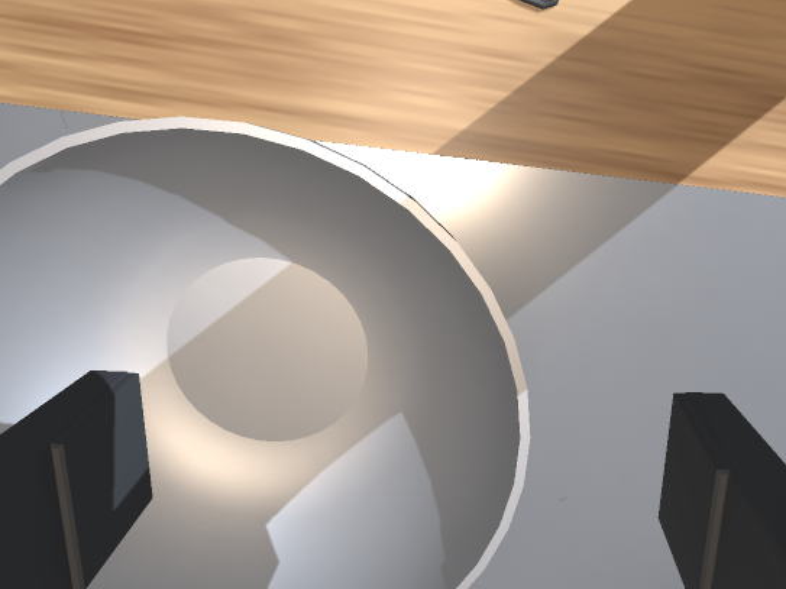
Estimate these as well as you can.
State the lateral offset of the bowl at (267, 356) with respect to the gripper tips. Measure in centimeters.
=> 6.9 to the left
camera to the bowl distance pls
Measure in centimeters. Digits only.
=> 25.9
How much must you move, and which ways, to put your fingers on the surface at (644, 152) (centimeters)?
=> 7.0 to the right / 2.5 up / 14.9 forward
Should you shift left or right to be lined up with the surface at (753, 421)?
=> right
